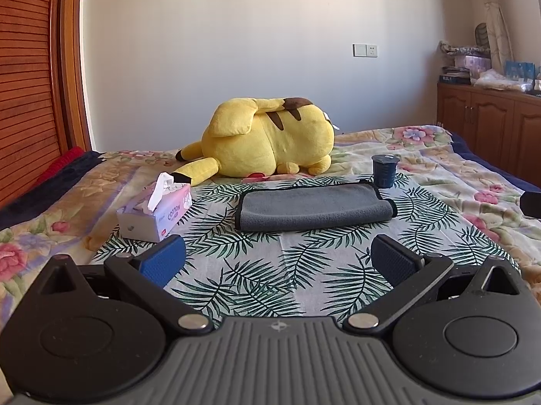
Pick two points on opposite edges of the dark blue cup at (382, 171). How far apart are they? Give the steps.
Real size ≈ 5.6 cm
Opposite edges: (372, 172), (396, 171)
Apparent size = sqrt((396 - 372)^2 + (172 - 171)^2) = 24 px
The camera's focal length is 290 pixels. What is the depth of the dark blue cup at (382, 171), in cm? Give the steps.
Distance = focal length * real size / apparent size = 290 * 5.6 / 24 = 67.7 cm
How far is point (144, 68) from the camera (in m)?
1.626
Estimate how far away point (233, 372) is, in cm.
4.1
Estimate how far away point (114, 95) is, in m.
1.659
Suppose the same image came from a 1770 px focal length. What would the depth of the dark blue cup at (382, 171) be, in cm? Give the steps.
Distance = focal length * real size / apparent size = 1770 * 5.6 / 24 = 413.0 cm
